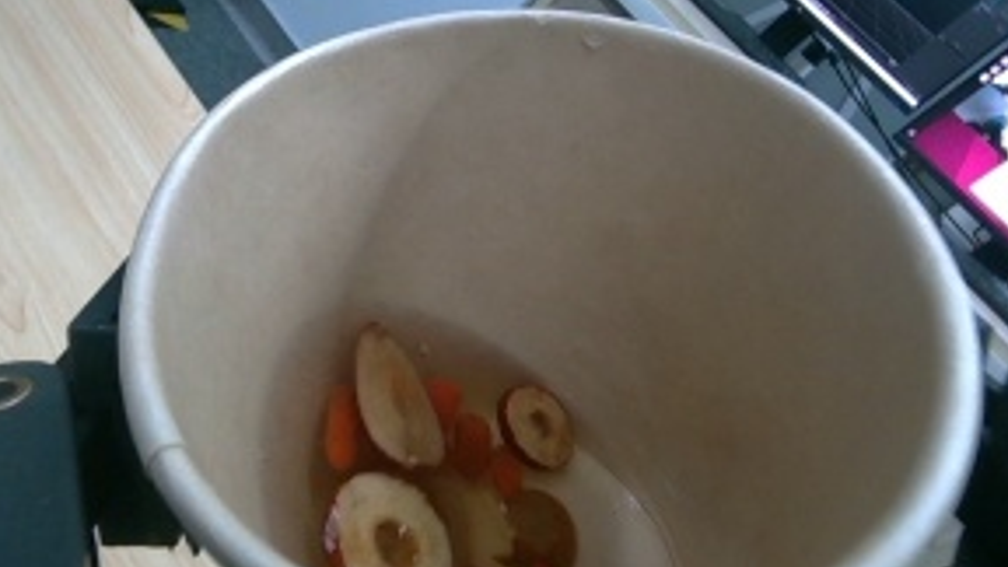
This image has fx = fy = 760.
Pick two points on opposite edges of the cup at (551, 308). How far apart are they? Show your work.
Real size ≈ 7.6 cm
Edges: (124, 306), (967, 311)
Size in pixels = sqrt((967 - 124)^2 + (311 - 306)^2) = 843 px
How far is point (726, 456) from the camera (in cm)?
10.4
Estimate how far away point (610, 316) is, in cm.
12.8
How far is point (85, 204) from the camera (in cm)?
40.0
